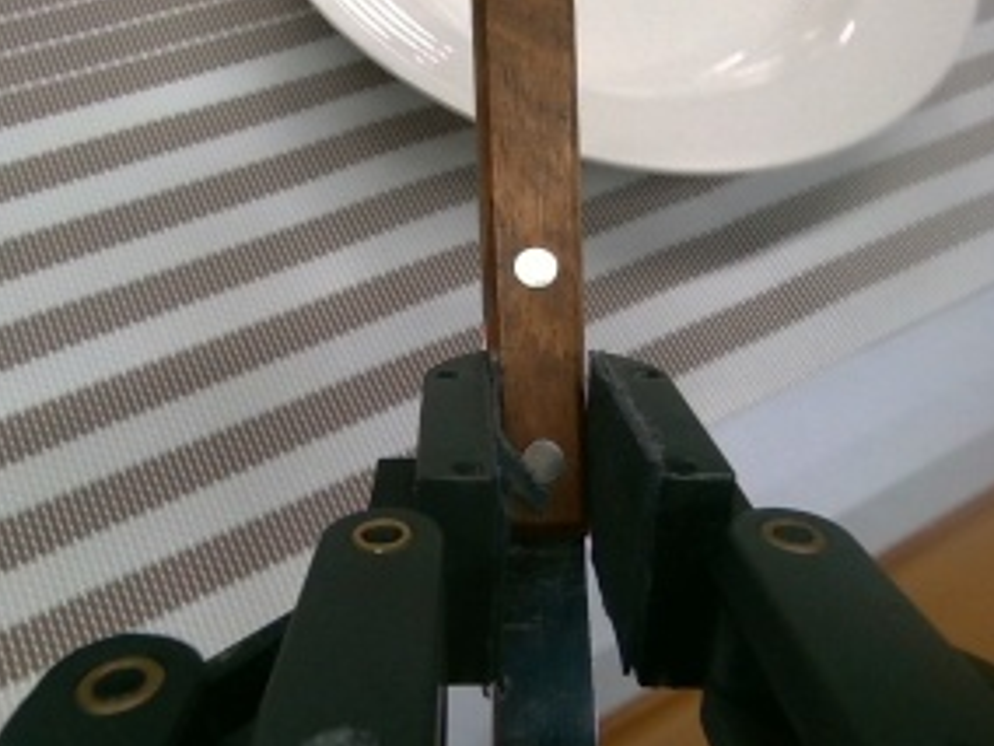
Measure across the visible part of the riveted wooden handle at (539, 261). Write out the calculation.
Physical size ≈ 1.2 cm
Edge pixels: (486, 264), (580, 260)
Size in pixels = √((580 − 486)² + (264 − 260)²) = 94 px
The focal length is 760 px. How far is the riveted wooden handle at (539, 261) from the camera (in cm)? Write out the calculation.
Distance = focal length × physical size ÷ size in pixels = 760 × 1.2 ÷ 94 = 9.7 cm
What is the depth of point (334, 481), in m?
0.175
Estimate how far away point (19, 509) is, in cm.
16.4
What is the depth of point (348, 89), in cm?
21.6
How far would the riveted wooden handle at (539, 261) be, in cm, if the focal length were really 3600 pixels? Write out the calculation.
Distance = focal length × physical size ÷ size in pixels = 3600 × 1.2 ÷ 94 = 46.0 cm
